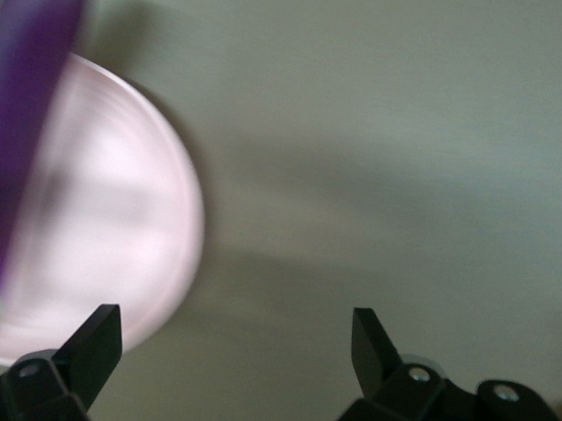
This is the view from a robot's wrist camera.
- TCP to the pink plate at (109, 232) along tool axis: 9.4 cm
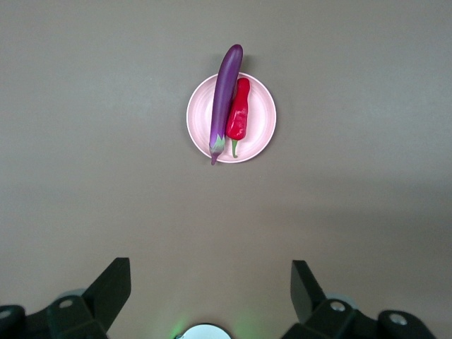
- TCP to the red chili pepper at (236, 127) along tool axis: 42.3 cm
